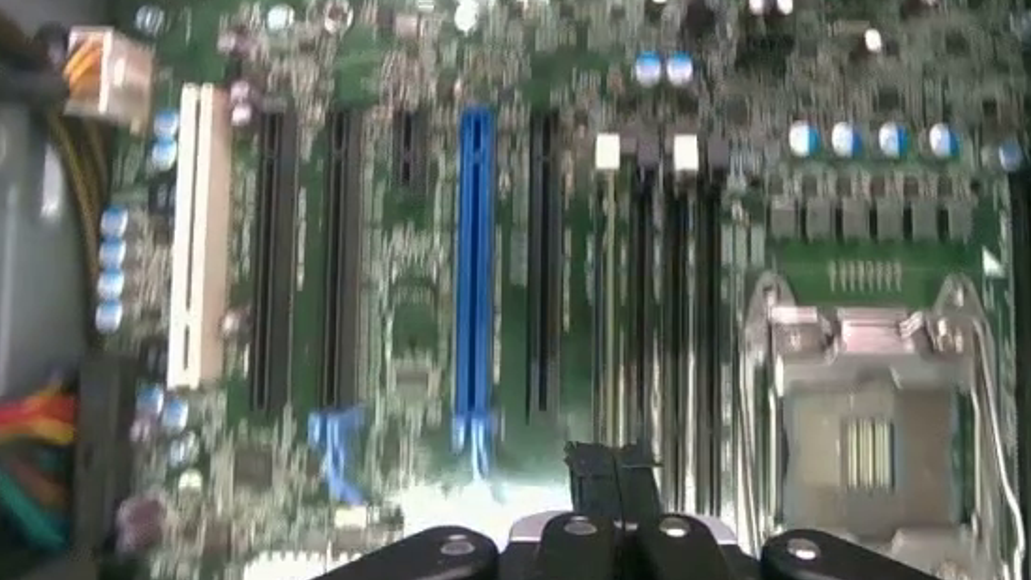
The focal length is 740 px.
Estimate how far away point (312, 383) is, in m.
0.22
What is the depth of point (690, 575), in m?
0.09
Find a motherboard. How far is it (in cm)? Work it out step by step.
Location: (423, 246)
Edges: (99, 296), (1015, 261)
Span in the image = √((1015 − 99)² + (296 − 261)²) = 917 px
Real span ≈ 27.5 cm
Distance = focal length × real span ÷ span in the image = 740 × 27.5 ÷ 917 = 22.2 cm
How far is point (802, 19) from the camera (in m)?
0.23
